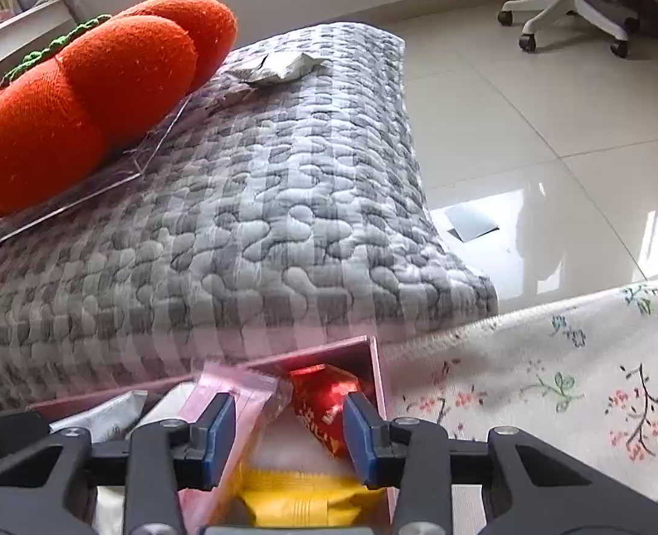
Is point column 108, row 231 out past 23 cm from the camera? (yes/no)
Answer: yes
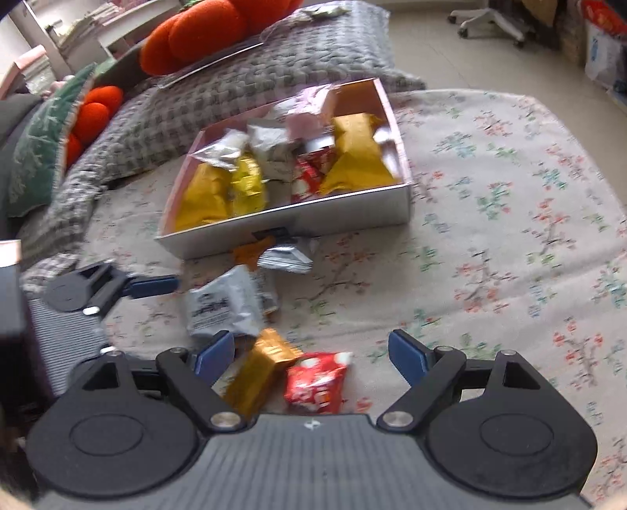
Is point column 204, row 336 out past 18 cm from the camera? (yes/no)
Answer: yes
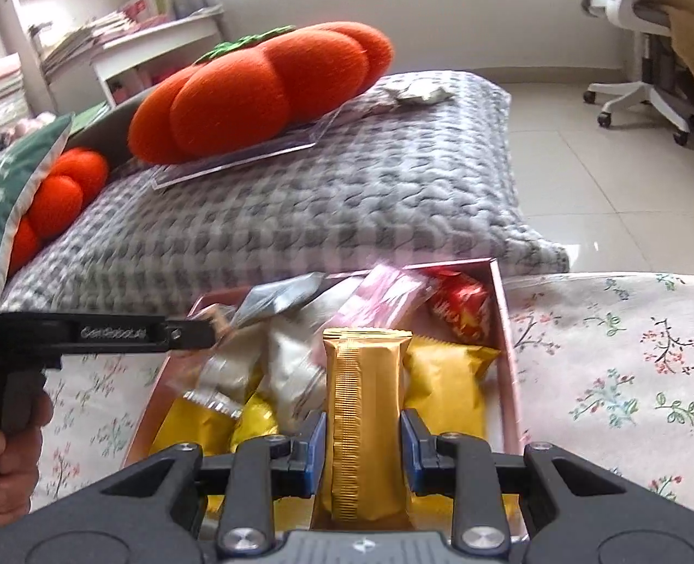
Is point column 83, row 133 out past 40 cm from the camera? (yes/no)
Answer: yes
